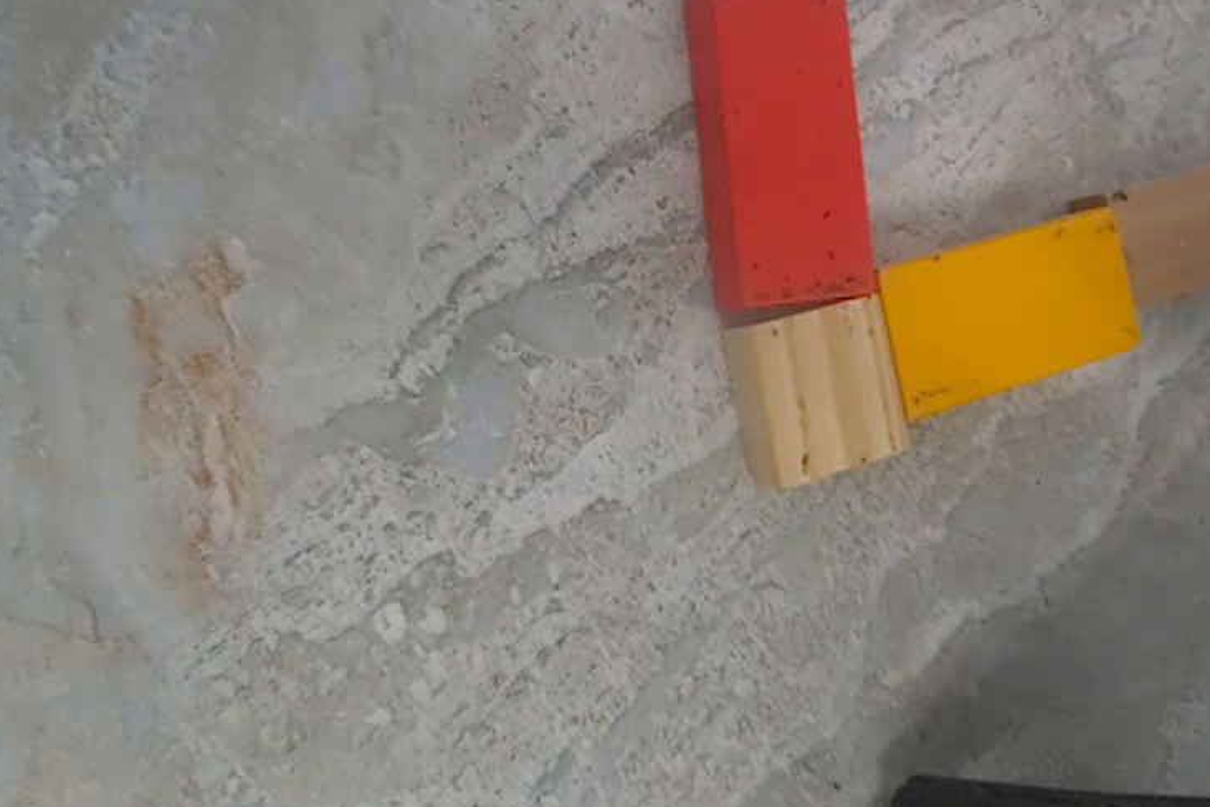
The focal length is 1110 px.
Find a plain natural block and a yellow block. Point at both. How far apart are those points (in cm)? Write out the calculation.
Plain natural block: pixel (809, 366), depth ≈ 21.3 cm
Yellow block: pixel (1007, 311), depth ≈ 22.9 cm
Difference in the image plane ≈ 4.4 cm
Depth difference = 22.9 - 21.3 = 1.6 cm
Total distance = sqrt(difference in the image plane^2 + depth difference^2) = sqrt(4.4^2 + 1.6^2) = 4.7 cm
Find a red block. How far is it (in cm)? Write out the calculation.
Position in the image: (764, 22)
Opposite edges: (700, 146), (858, 128)
Apparent span = sqrt((858 - 700)^2 + (146 - 128)^2) = 159 px
Real span ≈ 3.2 cm
Depth = focal length * real span / apparent span = 1110 * 3.2 / 159 = 22.3 cm
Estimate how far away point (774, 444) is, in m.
0.210
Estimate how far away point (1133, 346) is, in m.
0.241
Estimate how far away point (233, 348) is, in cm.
19.1
